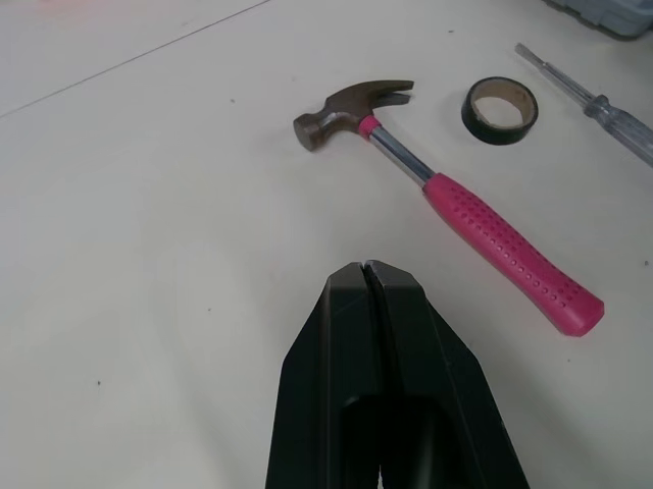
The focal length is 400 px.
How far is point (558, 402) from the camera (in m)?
0.167
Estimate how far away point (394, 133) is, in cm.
22.9
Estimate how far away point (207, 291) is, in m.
0.190
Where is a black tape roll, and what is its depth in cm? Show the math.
Pixel: (497, 87)
Endpoints: (467, 95), (531, 126)
Size in the image = √((531 - 467)² + (126 - 95)²) = 71 px
Real size ≈ 3.9 cm
Depth = focal length · real size / size in the image = 400 · 3.9 / 71 = 22.0 cm
